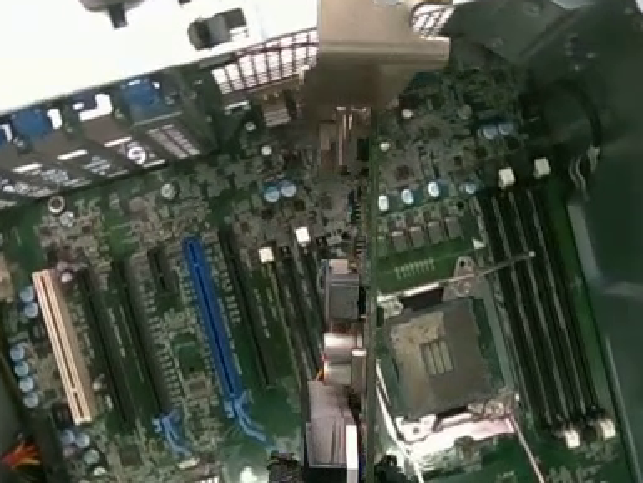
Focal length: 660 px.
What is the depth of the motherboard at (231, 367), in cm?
37.1
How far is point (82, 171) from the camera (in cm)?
32.0
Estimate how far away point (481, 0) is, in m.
0.23
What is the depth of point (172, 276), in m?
0.36
